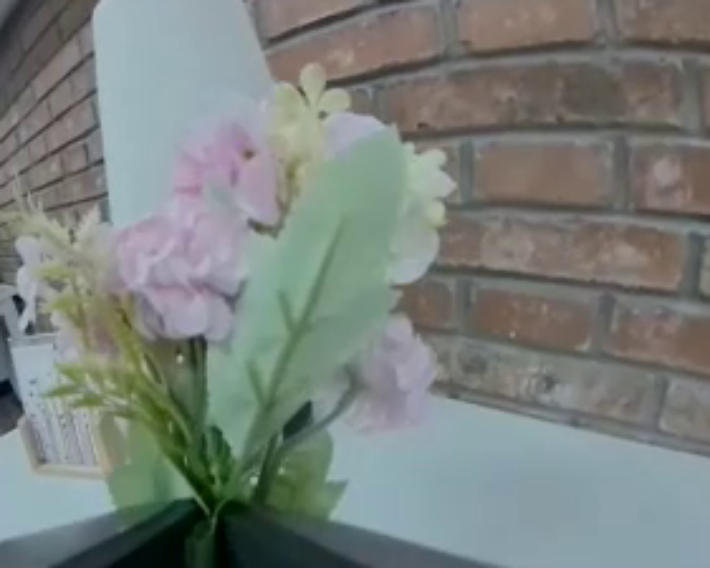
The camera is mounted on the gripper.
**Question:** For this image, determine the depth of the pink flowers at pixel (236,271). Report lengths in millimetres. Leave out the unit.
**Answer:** 91

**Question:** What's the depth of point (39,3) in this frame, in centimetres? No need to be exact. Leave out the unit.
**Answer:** 47

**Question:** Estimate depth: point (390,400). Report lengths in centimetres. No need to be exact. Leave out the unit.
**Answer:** 12

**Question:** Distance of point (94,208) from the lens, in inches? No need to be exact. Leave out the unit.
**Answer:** 24

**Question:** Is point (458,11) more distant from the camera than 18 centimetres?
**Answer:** yes

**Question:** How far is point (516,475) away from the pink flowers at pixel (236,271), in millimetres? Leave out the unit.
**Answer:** 310

